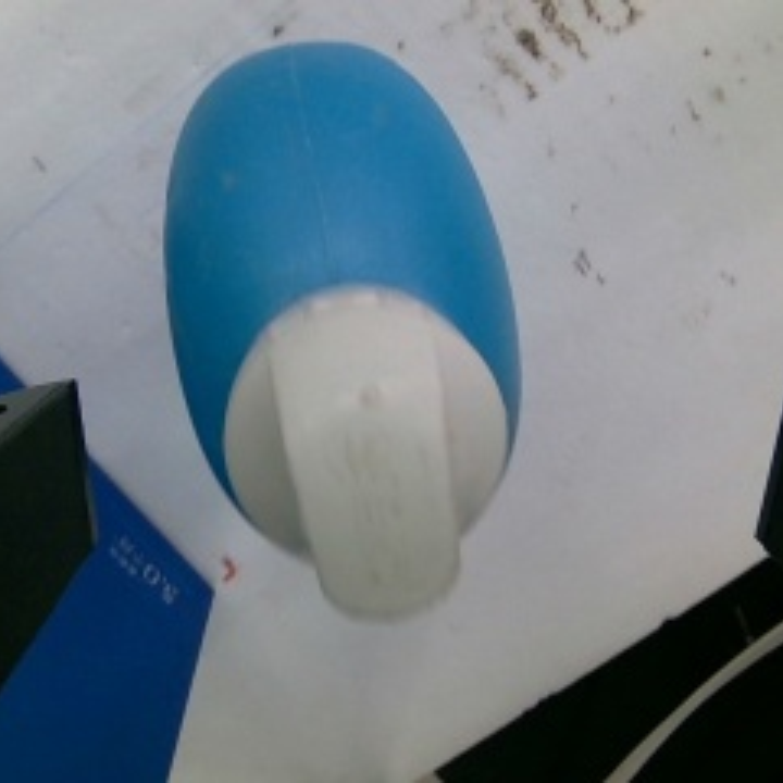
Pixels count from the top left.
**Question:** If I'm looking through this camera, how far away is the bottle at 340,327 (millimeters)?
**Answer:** 78mm

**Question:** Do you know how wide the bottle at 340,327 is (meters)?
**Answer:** 0.05m

